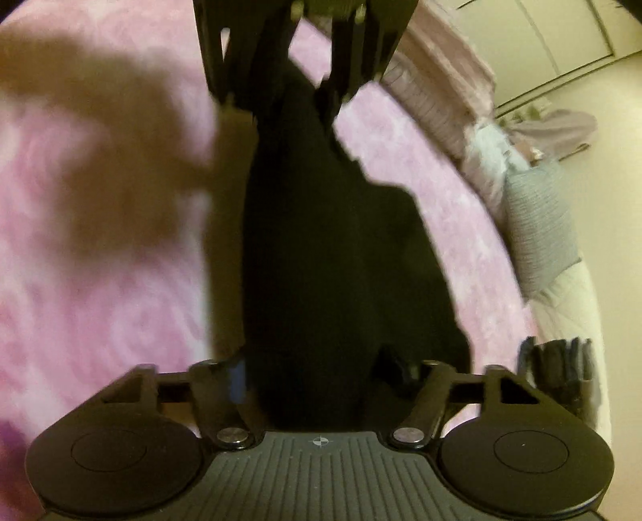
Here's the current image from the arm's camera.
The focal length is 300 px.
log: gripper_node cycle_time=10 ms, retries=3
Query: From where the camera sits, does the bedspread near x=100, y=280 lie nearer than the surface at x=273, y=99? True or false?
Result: false
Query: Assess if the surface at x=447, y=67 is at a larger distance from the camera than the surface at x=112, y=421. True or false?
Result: true
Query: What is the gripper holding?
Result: A piece of black cloth
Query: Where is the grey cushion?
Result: The grey cushion is on the bed, next to the pink cover.
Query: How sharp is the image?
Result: Somewhat blurry
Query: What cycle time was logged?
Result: 10 ms
